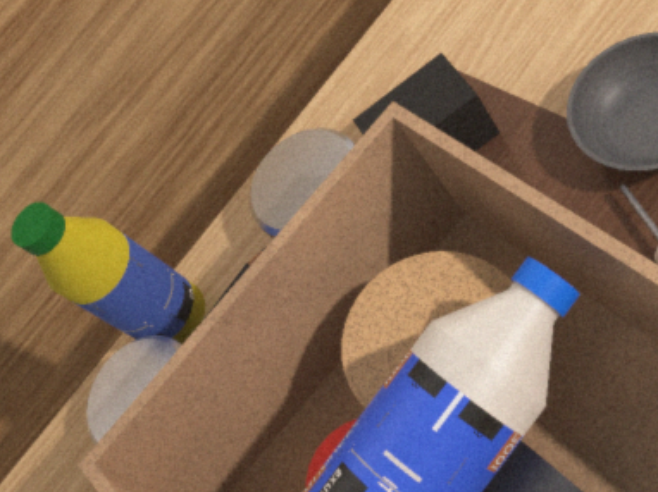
Q1. Tell me the depth offset from the bottle seen at (109, 274) to the spot at (298, 38).
A1. 18.0 inches

Q2. Tell me the depth offset from the spot at (333, 470) to the spot at (264, 28).
A2. 23.2 inches

Q3. Tell me the depth offset from the spot at (366, 441) to the spot at (502, 38).
A3. 9.6 inches

Q4. Tell me the depth offset from the spot at (545, 432) to the spot at (92, 408).
A4. 4.5 inches

Q5. Quick check: how far is the bottle seen at (109, 274) from the spot at (366, 441)?
A5. 9.6 inches

